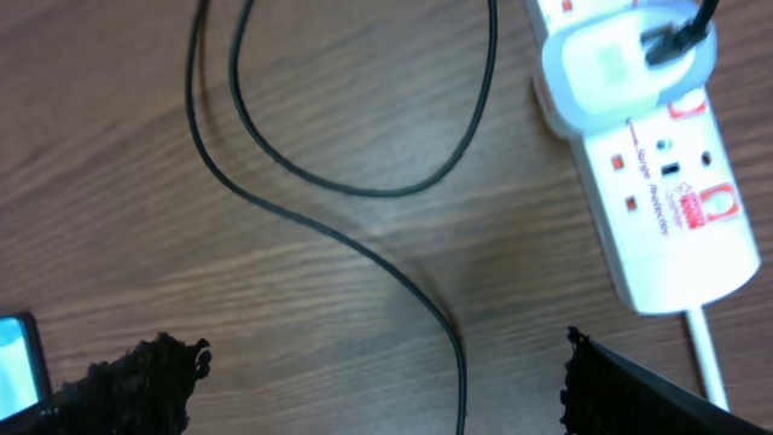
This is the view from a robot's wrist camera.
### Left/right offset of the white plug block at [616, 61] with respect to the end effector, in inches?
Right by 4.0 inches.

### Along the line the hand is pointing, how far ahead of the fingertips does the charger at [459, 364] lie, in inches?
4.4 inches.

### In tool terms, how much left/right and up/down until the tool tip points at the charger at [459, 364], in inches?
Right by 1.8 inches, down by 4.5 inches.

### how far do the fingers have to go forward to get to the socket at [652, 206]
[inches]
4.4 inches.

### How far forward of the tool tip is the white plug block at [616, 61], along the tool axis, in inches?
4.3 inches.

### What's the left-right separation from the fingertips to the socket at [652, 206], in inches?
Right by 5.4 inches.

### Is moving up or moving down in the wrist cam view what aims the gripper at the white plug block at [616, 61]?
Up.

